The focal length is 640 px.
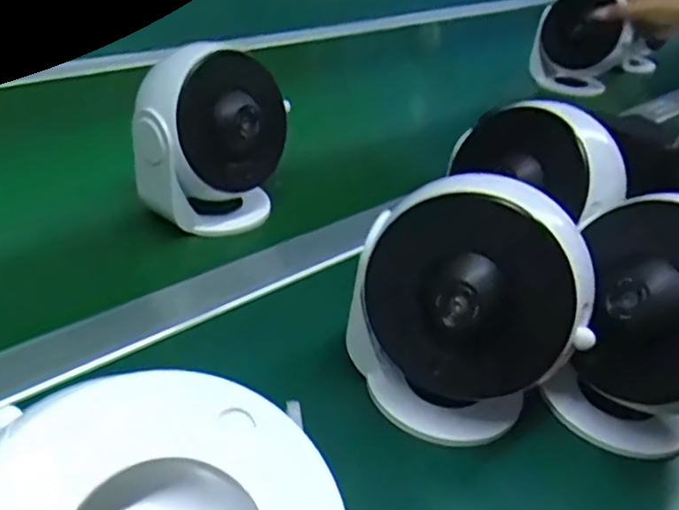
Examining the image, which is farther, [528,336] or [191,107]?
[191,107]

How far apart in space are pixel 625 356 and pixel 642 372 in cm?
1.0

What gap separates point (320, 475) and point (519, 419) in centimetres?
21.2

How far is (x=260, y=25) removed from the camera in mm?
2224

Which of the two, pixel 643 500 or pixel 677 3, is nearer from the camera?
pixel 643 500

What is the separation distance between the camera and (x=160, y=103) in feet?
1.36

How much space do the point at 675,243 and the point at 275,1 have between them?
2095 millimetres

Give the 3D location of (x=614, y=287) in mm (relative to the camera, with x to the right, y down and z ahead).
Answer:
(131, 16, 307)

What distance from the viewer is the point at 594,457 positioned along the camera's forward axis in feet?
1.09

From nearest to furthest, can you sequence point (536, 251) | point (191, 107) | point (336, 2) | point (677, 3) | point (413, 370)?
point (536, 251), point (413, 370), point (191, 107), point (677, 3), point (336, 2)

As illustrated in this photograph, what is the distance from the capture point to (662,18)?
2.791ft

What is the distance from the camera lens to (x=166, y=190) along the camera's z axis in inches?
17.23

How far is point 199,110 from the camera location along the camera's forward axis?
0.42 meters

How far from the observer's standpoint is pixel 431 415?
33.8 cm

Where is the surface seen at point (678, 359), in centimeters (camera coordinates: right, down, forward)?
(15.3, 4.7, 29.0)

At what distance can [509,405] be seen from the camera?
34.3cm

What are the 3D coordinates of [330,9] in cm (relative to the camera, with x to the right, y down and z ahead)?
(-3.0, -81.4, 214.2)

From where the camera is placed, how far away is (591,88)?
2.680 feet

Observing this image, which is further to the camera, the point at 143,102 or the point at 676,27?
the point at 676,27

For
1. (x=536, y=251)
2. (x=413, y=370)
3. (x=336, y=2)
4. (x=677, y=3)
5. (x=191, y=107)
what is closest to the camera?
(x=536, y=251)

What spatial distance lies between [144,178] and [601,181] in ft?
0.98

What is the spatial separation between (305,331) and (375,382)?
0.157 ft

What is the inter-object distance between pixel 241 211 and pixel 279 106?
3.31 inches
